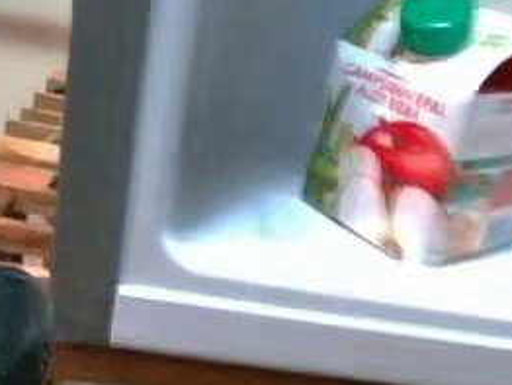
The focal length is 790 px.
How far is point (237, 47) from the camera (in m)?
0.382
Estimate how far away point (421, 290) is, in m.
0.288
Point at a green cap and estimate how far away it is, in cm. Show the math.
Position in the image: (438, 12)
Endpoints: (401, 21), (473, 21)
Apparent size = 473 - 401 = 72 px
Physical size ≈ 2.6 cm
Depth = focal length · physical size / apparent size = 790 · 2.6 / 72 = 28.5 cm
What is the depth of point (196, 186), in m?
0.336
